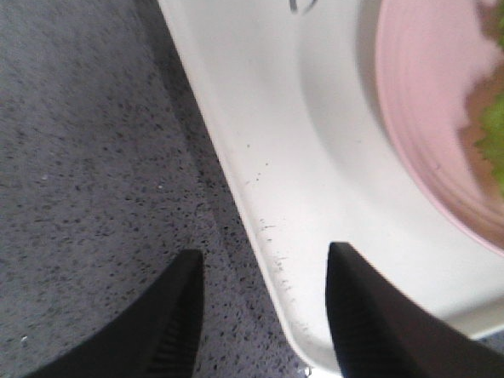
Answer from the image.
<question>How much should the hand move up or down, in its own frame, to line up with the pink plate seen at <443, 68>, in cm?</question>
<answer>4.0 cm up</answer>
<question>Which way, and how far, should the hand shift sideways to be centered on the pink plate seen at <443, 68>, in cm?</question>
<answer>9.1 cm right</answer>
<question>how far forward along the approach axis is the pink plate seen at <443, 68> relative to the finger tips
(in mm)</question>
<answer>112 mm</answer>
